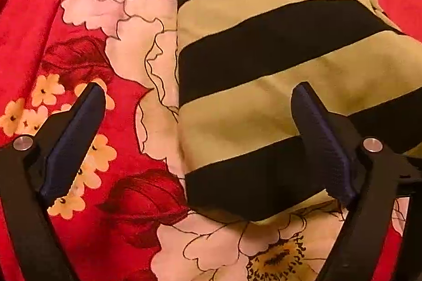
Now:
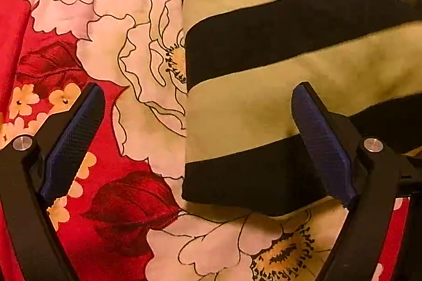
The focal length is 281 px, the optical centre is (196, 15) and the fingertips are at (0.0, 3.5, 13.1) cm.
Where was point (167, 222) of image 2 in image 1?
[177, 218]
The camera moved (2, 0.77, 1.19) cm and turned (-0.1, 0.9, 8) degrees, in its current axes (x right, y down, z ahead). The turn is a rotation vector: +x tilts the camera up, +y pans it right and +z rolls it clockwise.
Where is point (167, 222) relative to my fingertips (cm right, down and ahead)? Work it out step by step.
Match in image 1: (177, 218)
Lens distortion: too large to triangulate
Depth by eye ≈ 12.7 cm
Right of the camera ≈ -1.7 cm
Down from the camera ≈ 11.7 cm
From the fingertips = (right, down, depth) - fingertips = (-1.7, 11.7, 12.7) - (0.0, 3.5, 13.1) = (-1.7, 8.2, -0.4) cm
Would closing now pinch that exact spot? no
